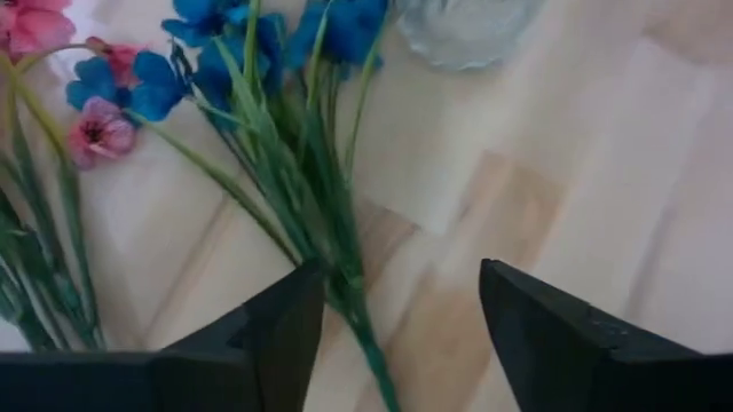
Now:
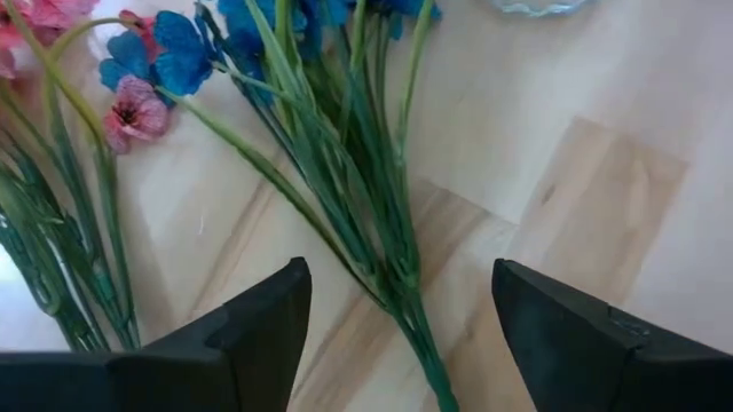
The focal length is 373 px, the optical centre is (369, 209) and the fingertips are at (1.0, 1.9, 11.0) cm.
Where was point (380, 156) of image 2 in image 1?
[331, 180]
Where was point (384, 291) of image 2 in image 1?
[333, 293]
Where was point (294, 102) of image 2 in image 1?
[259, 133]
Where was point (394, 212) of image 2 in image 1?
[342, 226]
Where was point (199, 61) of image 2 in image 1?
[172, 92]
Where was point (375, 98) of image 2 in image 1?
[327, 132]
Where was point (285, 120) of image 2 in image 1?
[250, 148]
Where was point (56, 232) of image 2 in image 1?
[16, 244]
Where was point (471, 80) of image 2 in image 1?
[406, 119]
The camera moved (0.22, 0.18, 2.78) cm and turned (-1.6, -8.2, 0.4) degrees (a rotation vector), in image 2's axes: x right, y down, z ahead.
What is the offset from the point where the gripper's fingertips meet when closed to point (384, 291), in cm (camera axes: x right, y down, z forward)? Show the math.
Match in image 1: (333, 293)
Lens distortion: small
Corrected for the turn = (333, 293) rotated by (1.6, 8.2, -0.4) degrees = (387, 282)
Parallax in y = 282 - 291 = -9 px, too small to triangulate
Depth ≈ 13.8 cm
Right of the camera = (x - centre x) · depth / focal length = (384 - 369) · 13.8 / 373 = 0.6 cm
Down from the camera = (y - centre y) · depth / focal length = (291 - 209) · 13.8 / 373 = 3.0 cm
Offset = (right, down, depth) - fingertips = (0.6, 3.0, 13.8) - (1.0, 1.9, 11.0) = (-0.4, 1.1, 2.8) cm
Between the fingers? no
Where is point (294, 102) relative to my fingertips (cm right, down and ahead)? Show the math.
Match in image 1: (259, 133)
Lens distortion: small
Corrected for the turn = (259, 133) rotated by (1.6, 8.2, -0.4) degrees = (314, 125)
Parallax in y = 125 - 102 = 23 px
Pixels from centre = 125 - 209 = -84 px
Depth = (focal length · move down - pixels from centre · move ahead) / parallax = (373 · 0.18 - (-84) · 2.78) / 23 = (67.14 - (-233.52)) / 23 = 300.66 / 23 = 13.1 cm
Right of the camera = (x - centre x) · depth / focal length = (294 - 369) · 13.1 / 373 = -2.6 cm
Down from the camera = (y - centre y) · depth / focal length = (102 - 209) · 13.1 / 373 = -3.8 cm
Offset = (right, down, depth) - fingertips = (-2.6, -3.8, 13.1) - (1.0, 1.9, 11.0) = (-3.6, -5.7, 2.1) cm
Between the fingers? no
